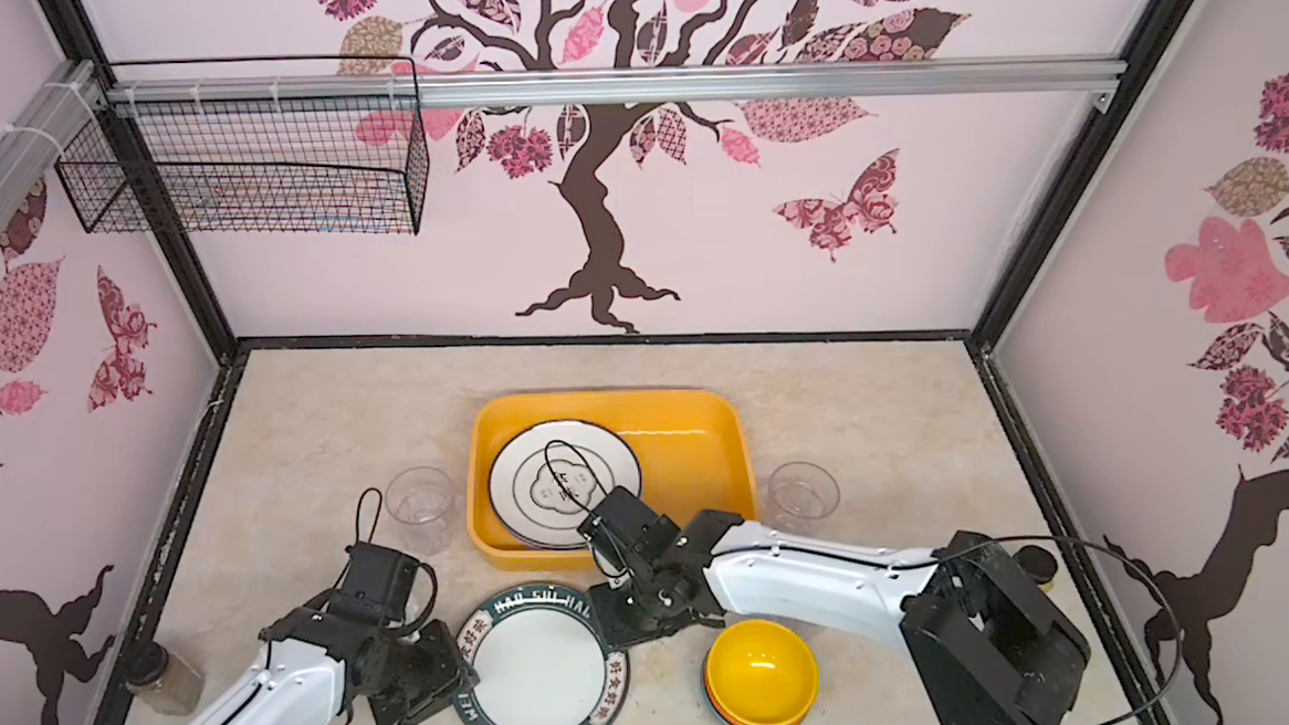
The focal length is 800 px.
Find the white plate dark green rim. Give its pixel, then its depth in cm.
(552, 686), 88.5 cm
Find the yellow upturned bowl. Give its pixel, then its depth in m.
(762, 679), 0.870 m
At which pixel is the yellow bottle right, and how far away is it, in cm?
(1034, 557), 87.9 cm
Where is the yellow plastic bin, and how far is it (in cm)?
(692, 447), 109.8 cm
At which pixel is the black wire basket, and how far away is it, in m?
(314, 167), 0.813 m
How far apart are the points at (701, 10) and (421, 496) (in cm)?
66.6
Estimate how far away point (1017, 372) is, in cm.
122.7
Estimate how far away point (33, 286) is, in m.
0.845
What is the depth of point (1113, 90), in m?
0.937
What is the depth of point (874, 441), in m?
1.116
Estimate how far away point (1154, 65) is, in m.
0.910
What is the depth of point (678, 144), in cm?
104.1
